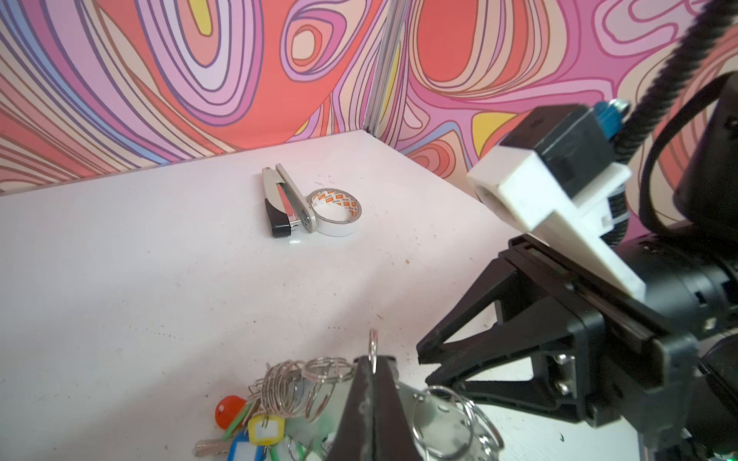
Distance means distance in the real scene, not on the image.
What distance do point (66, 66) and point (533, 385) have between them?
0.579 metres

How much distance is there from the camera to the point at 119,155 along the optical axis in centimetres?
40.6

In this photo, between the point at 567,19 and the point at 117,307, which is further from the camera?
the point at 567,19

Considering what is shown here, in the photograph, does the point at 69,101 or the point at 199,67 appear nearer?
the point at 69,101

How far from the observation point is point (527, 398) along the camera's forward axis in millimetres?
142

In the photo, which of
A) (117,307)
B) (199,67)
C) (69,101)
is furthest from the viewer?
(199,67)

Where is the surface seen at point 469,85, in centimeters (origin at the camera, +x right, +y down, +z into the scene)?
(23.4, -31.5, 62.0)

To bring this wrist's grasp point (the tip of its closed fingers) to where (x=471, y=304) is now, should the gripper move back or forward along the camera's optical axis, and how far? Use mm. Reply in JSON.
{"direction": "forward", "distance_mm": 66}

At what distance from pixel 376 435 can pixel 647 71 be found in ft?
2.182

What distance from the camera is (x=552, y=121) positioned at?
102mm

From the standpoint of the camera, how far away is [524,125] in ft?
0.378

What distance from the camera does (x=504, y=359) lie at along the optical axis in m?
0.132

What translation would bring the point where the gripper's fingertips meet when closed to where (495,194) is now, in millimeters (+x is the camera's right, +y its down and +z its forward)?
(53, -63, 14)

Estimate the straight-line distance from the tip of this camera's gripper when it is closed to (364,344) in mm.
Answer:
210

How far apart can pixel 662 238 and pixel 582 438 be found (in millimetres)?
250

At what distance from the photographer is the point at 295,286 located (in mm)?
322

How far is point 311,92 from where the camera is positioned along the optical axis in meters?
0.616

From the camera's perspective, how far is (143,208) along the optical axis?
35.2 cm

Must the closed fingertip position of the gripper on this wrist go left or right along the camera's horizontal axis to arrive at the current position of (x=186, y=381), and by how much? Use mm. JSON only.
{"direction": "left", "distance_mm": 161}

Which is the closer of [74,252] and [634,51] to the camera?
[74,252]

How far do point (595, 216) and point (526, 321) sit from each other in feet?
0.186

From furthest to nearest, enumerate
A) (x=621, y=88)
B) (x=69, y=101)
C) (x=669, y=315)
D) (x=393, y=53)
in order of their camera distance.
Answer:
(x=393, y=53)
(x=621, y=88)
(x=69, y=101)
(x=669, y=315)

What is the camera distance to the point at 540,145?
0.327 feet

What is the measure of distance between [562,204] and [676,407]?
0.096m

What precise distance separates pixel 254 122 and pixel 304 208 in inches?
11.24

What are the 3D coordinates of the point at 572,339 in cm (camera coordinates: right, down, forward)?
(9.2, 4.9, 11.9)

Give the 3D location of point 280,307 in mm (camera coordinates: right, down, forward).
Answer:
(-105, 88, 297)
